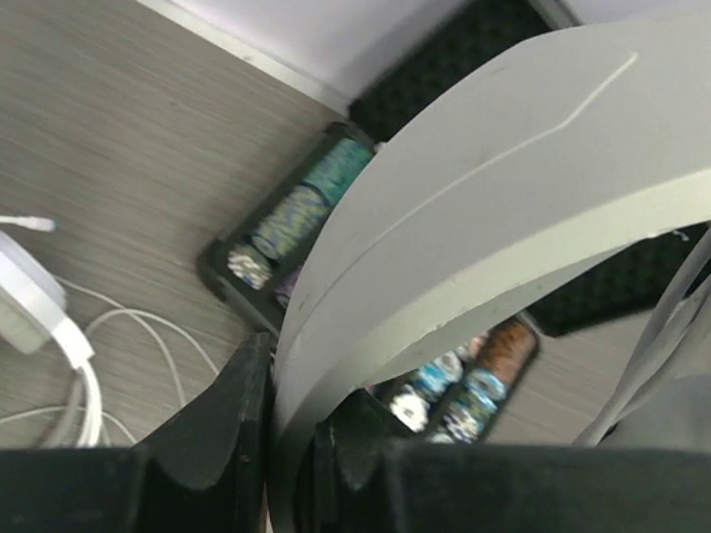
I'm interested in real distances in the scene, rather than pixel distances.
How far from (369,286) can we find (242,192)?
53.3cm

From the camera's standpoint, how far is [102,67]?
0.556 meters

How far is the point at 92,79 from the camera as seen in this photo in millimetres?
549

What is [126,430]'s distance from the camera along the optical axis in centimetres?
50.6

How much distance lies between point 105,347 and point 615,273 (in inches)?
19.01

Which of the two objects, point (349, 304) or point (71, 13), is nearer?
point (349, 304)

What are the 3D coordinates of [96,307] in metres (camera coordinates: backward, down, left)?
(-0.513, 0.036, 0.226)

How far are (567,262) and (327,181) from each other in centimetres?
51.0

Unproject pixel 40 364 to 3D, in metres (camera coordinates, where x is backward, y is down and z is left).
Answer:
(-0.483, 0.081, 0.262)

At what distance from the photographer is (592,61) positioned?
0.267 ft

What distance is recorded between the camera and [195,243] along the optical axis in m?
0.567

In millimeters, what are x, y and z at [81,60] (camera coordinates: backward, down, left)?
(-547, -192, 255)

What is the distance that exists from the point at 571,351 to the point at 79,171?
596 millimetres

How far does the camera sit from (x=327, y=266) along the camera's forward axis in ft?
0.325

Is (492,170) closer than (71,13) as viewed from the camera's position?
Yes

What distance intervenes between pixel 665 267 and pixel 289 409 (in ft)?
1.866

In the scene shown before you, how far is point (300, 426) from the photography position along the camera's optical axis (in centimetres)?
9.5

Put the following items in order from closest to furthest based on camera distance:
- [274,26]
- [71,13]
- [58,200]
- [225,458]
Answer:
1. [225,458]
2. [58,200]
3. [71,13]
4. [274,26]

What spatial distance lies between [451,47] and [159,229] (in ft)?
1.000

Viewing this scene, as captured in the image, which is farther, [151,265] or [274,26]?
[274,26]

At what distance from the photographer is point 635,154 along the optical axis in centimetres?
7.1

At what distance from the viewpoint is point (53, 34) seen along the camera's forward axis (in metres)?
0.539

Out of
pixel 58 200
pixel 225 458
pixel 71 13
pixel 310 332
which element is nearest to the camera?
pixel 225 458
